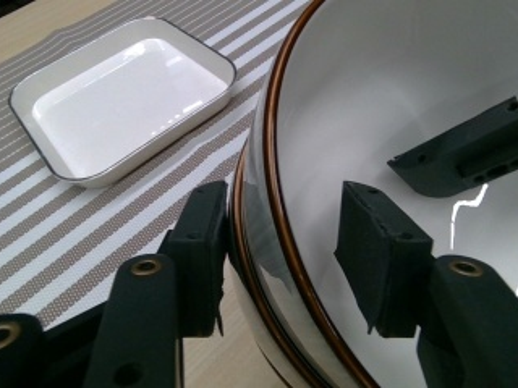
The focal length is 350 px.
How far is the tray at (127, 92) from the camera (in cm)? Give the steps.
Real size ≈ 15.1 cm
Opposite edges: (39, 149), (205, 45)
Apparent size = √((205 − 39)² + (149 − 45)²) = 196 px
Distance = focal length × real size / apparent size = 350 × 15.1 / 196 = 27.0 cm
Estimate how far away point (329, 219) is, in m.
0.121
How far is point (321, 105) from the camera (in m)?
0.115
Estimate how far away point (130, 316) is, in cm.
5.7
